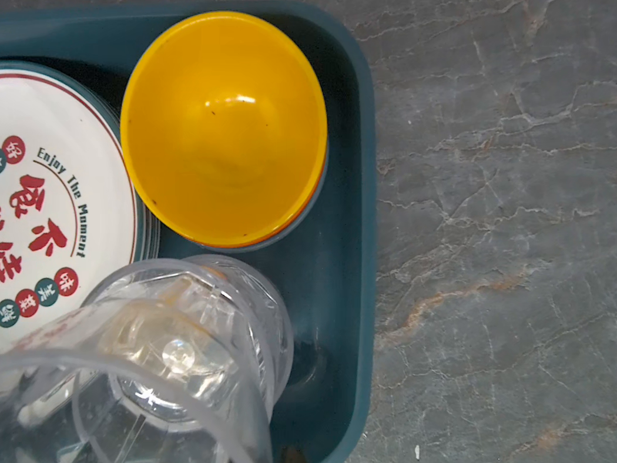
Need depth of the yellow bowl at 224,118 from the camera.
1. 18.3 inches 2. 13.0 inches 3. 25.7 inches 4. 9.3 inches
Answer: 4. 9.3 inches
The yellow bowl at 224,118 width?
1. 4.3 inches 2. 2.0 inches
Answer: 1. 4.3 inches
